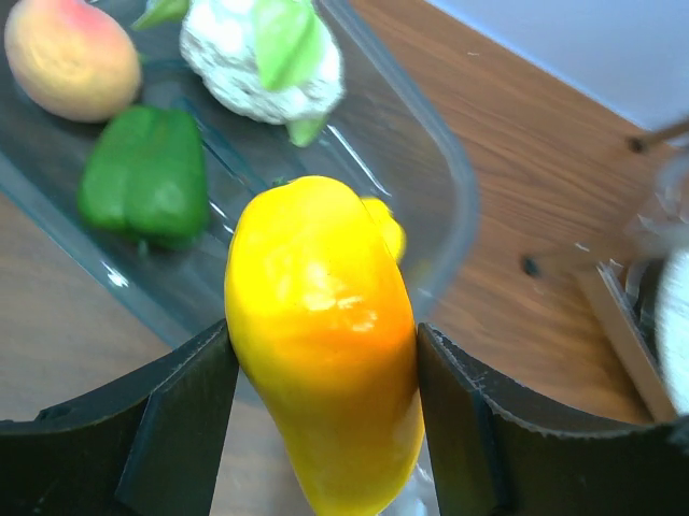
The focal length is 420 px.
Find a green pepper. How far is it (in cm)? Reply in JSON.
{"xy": [145, 172], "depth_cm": 23.9}
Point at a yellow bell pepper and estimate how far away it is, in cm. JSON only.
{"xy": [323, 344], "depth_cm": 11.7}
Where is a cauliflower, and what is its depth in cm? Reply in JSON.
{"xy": [248, 65], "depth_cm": 25.8}
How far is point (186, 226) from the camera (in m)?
0.253
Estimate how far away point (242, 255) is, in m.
0.124
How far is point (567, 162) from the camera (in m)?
0.476
